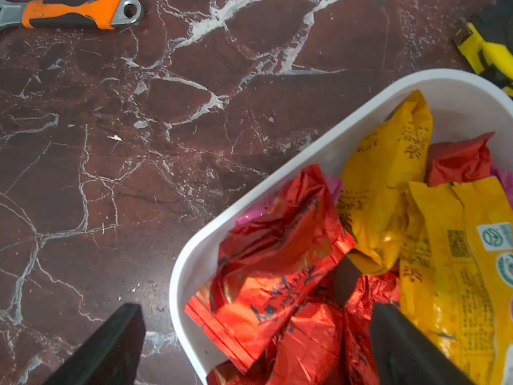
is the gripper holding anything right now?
it doesn't look like it's holding anything, there's a gap between the fingers.
Tell me how long the thing at (x=296, y=269) is, end to end. No need to be exact.
115 mm.
Between the box at (x=441, y=78) and the bare table at (x=75, y=167), which is at greater depth?
The bare table.
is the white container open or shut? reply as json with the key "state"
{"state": "open"}
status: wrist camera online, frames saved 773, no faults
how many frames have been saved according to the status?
the status says 773 frames have been saved.
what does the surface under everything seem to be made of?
it looks like dark reddish-brown marble with pale veins, or something printed to look like it.
